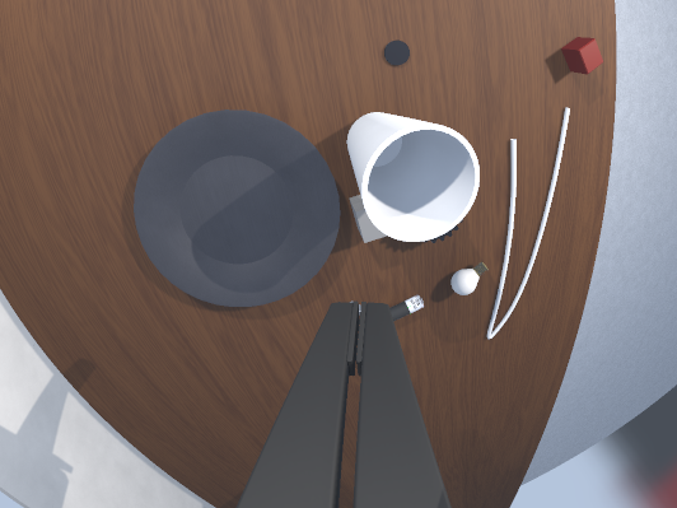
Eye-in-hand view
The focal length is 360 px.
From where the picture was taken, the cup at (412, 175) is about 0.25 meters away.
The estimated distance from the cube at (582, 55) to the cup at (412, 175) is 0.19 meters.
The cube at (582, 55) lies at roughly 0.22 meters from the camera.
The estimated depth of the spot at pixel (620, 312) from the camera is 1.83 meters.
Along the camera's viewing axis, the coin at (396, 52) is 0.23 meters out.
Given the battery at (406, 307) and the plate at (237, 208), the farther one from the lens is the battery.
